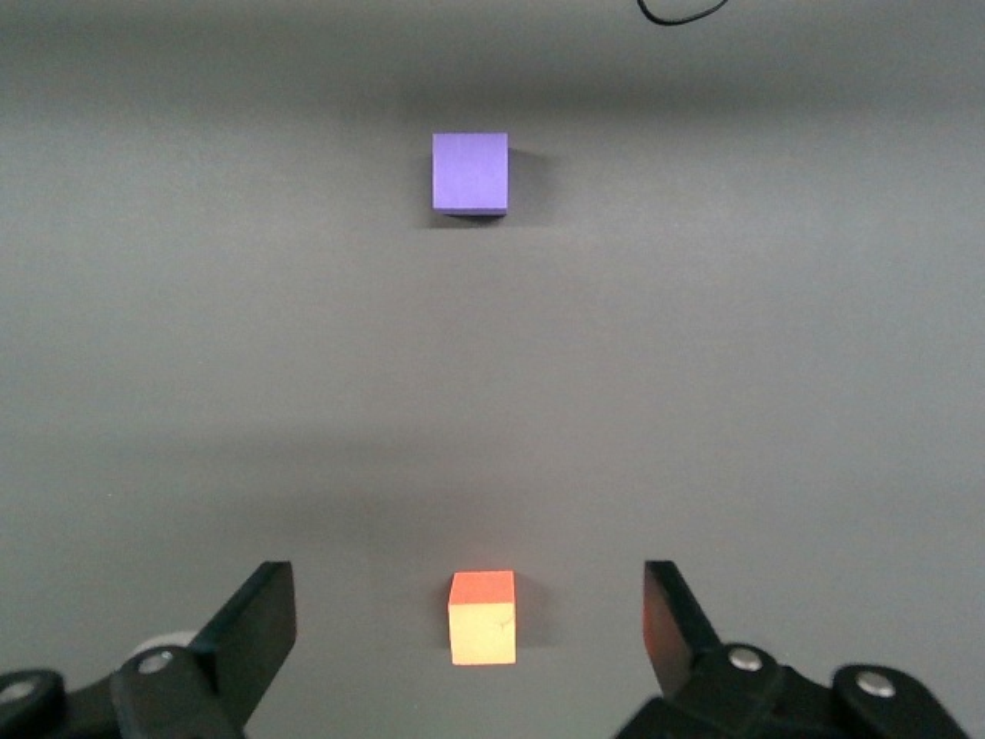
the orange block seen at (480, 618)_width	6.2 cm
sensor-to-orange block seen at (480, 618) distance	54.6 cm
